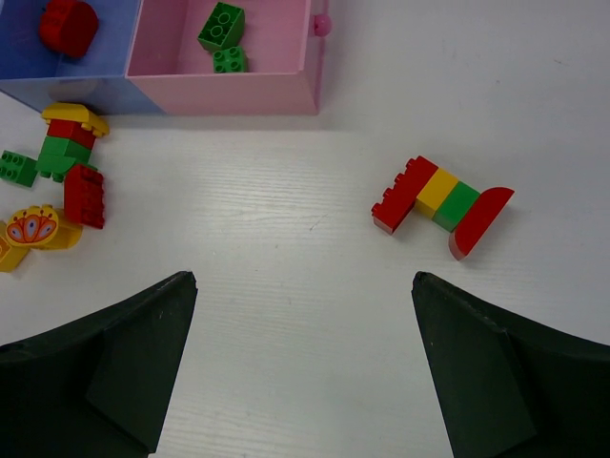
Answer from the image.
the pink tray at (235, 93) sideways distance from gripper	0.062 meters to the left
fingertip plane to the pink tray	0.234 meters
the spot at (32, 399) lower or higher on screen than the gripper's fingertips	lower
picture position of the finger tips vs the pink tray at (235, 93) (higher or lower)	lower
